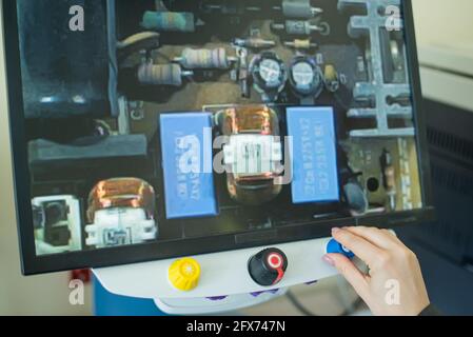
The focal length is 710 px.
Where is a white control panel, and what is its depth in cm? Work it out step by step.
Position in the image: (218, 274)
Opposite edges: (104, 284), (332, 268)
Apparent size = sqrt((332 - 104)**2 + (284 - 268)**2) = 229 px
Actual size ~ 27.0 cm
Depth = focal length * actual size / apparent size = 710 * 27.0 / 229 = 83.7 cm
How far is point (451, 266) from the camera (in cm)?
106.7
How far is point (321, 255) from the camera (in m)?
0.88
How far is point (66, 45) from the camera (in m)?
0.79
